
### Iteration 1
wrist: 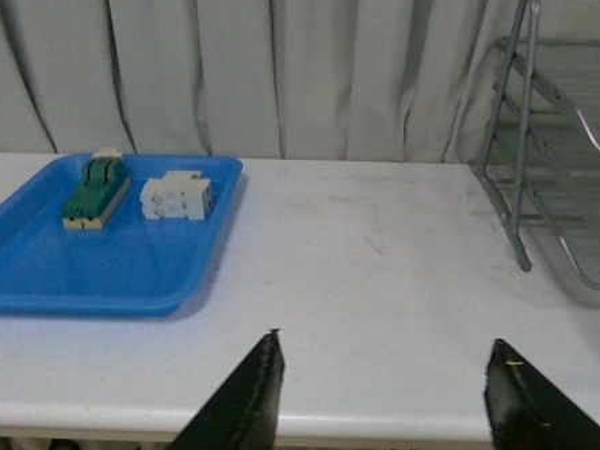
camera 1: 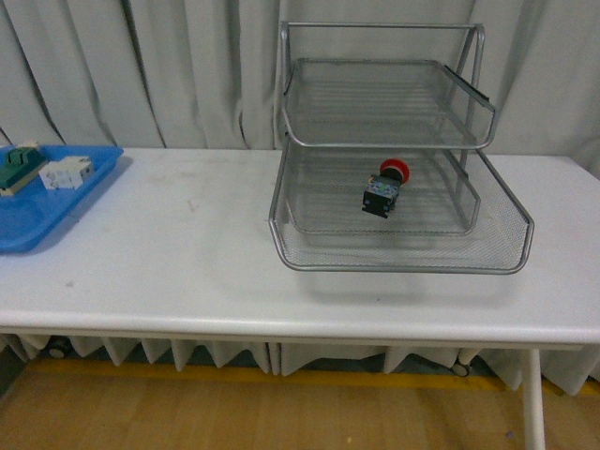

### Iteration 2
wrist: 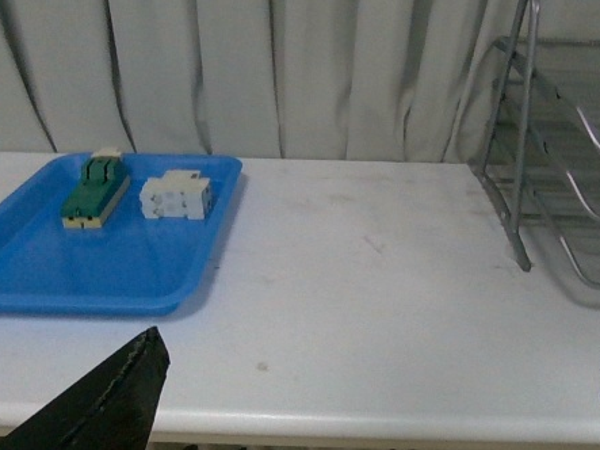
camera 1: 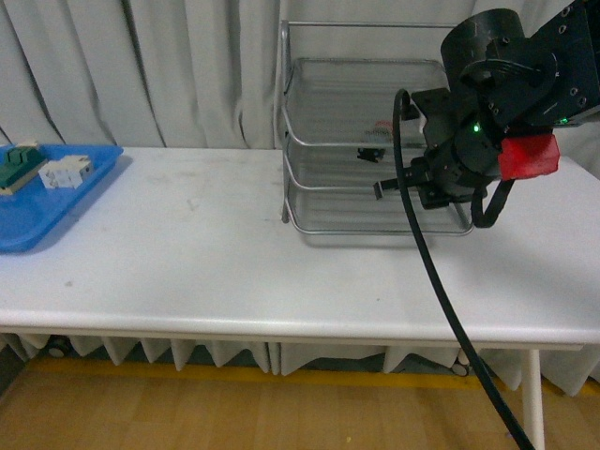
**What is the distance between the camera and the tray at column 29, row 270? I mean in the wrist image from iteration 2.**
579 mm

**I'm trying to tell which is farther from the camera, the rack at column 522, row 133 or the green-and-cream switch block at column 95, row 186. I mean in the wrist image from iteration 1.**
The green-and-cream switch block

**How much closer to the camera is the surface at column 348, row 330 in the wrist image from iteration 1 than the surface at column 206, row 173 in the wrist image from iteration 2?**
252 mm

